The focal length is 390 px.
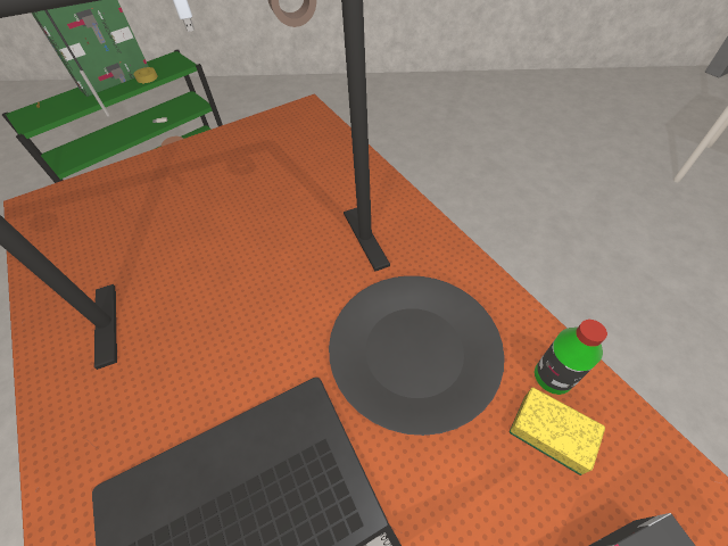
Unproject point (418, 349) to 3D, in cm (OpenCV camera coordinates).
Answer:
(8.3, 11.9, 60.7)

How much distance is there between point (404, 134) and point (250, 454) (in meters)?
2.00

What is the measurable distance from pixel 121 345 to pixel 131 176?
0.45m

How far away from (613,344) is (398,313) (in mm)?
1123

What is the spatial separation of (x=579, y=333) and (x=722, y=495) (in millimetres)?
267

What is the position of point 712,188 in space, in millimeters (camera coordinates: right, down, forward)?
(1633, -397, 1841)

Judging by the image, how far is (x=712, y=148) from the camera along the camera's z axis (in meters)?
2.02

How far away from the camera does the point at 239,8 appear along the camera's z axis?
2.37 meters

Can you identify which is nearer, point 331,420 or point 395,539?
point 395,539

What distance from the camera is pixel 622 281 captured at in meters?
1.55

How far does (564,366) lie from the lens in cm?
50.2

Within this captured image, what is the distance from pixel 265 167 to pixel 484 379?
654 mm

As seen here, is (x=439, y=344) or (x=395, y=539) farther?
(x=439, y=344)

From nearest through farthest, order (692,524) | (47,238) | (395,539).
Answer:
1. (395,539)
2. (692,524)
3. (47,238)

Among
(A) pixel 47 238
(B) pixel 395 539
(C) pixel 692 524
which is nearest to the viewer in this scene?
(B) pixel 395 539

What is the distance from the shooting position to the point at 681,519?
466 mm

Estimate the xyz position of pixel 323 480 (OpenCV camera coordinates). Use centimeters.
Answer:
(-5.1, 26.1, 49.5)

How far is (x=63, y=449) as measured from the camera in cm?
54.3

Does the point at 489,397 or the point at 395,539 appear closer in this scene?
the point at 395,539

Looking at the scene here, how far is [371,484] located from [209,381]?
0.919 ft

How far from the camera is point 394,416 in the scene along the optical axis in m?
0.54

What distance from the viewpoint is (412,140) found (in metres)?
2.17

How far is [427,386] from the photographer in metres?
0.57
